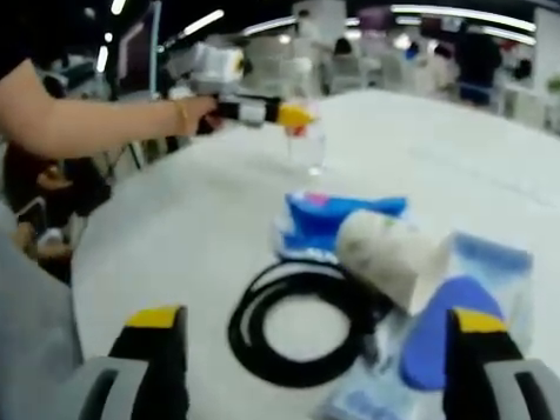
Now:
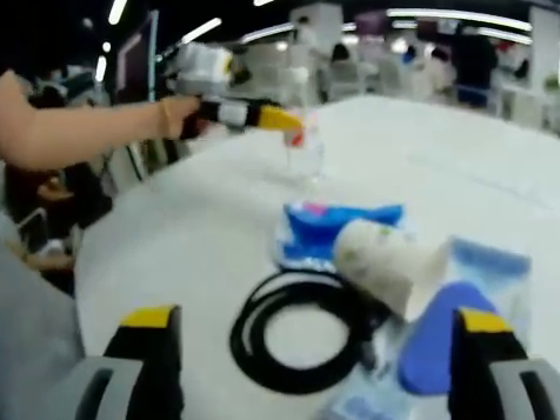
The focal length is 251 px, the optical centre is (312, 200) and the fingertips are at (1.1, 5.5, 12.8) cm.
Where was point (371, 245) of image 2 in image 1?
[374, 236]
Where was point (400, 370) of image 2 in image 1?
[402, 364]
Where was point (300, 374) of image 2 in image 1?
[300, 367]
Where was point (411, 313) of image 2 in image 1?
[414, 306]
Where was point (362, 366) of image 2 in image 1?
[364, 359]
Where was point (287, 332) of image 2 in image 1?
[287, 323]
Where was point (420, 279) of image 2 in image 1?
[424, 271]
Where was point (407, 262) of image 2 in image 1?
[411, 254]
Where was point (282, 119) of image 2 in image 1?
[295, 115]
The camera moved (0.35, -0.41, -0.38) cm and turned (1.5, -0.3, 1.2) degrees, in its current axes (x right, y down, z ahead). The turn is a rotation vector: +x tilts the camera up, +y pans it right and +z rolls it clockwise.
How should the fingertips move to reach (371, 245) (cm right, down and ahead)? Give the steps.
Match in image 1: (374, 236)
Lens distortion: small
Corrected for the turn = (374, 236) rotated by (-1.5, 0.3, -1.2) degrees = (376, 241)
Disparity in x = 376 − 371 = 5 px, too small to triangulate
Depth ≈ 18.0 cm
Right of the camera = (x − centre x) × depth ÷ focal length = (371 − 312) × 18.0 ÷ 251 = 4.2 cm
Down from the camera = (y − centre y) × depth ÷ focal length = (245 − 200) × 18.0 ÷ 251 = 3.2 cm
Offset = (right, down, depth) − fingertips = (4.2, 3.2, 18.0) − (1.1, 5.5, 12.8) = (3.1, -2.3, 5.2) cm
Between the fingers? no
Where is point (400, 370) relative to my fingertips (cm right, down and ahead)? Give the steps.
Match in image 1: (402, 364)
Lens distortion: too large to triangulate
Depth ≈ 14.0 cm
Right of the camera ≈ 6.2 cm
Down from the camera ≈ 12.0 cm
Offset = (right, down, depth) − fingertips = (6.2, 12.0, 14.0) − (1.1, 5.5, 12.8) = (5.1, 6.5, 1.2) cm
Between the fingers? no
